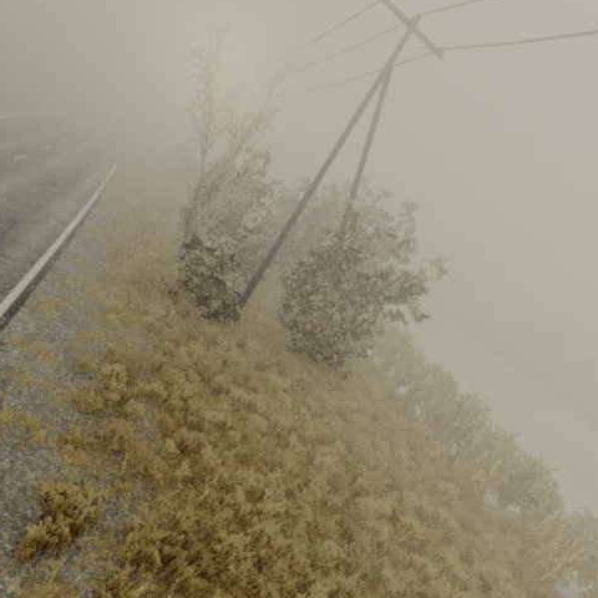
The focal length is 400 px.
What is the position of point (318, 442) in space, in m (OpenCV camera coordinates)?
(0.52, 3.97, 10.83)

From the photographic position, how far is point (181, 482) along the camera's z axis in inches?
283

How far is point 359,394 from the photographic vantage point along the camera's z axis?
13891mm

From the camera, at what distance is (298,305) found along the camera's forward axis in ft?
43.1

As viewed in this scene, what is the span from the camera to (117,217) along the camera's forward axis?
19.6 m

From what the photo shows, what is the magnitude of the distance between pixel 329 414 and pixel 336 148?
376 inches

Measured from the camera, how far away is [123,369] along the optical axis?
8.20 metres

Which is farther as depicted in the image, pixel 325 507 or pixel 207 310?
pixel 207 310

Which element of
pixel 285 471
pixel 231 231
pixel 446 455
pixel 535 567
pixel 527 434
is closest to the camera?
pixel 285 471

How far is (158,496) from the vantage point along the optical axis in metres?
6.31

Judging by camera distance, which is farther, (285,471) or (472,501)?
(472,501)

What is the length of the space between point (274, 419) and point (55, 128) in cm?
3331

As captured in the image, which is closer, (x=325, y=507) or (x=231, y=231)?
(x=325, y=507)

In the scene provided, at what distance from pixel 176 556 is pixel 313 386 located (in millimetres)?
7715

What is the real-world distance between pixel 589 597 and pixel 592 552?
1.94m

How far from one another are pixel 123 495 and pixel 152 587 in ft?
4.73

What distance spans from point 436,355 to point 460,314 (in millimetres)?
30742

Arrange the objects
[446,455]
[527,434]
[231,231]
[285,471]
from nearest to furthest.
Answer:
[285,471] → [446,455] → [231,231] → [527,434]

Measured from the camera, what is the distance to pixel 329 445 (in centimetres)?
1053
